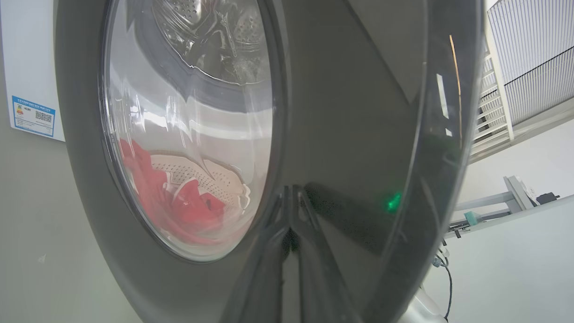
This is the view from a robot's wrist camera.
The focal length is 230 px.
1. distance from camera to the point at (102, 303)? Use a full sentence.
The camera sees the point at (102, 303) at a depth of 475 mm.
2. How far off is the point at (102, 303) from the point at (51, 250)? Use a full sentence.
Taking depth into account, the point at (51, 250) and the point at (102, 303) are 158 mm apart.
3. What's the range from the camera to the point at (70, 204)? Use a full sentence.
From the viewpoint of this photo, the point at (70, 204) is 533 mm away.
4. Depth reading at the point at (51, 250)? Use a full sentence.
Along the camera's viewing axis, the point at (51, 250) is 461 mm out.
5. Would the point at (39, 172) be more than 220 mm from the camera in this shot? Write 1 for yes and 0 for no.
1
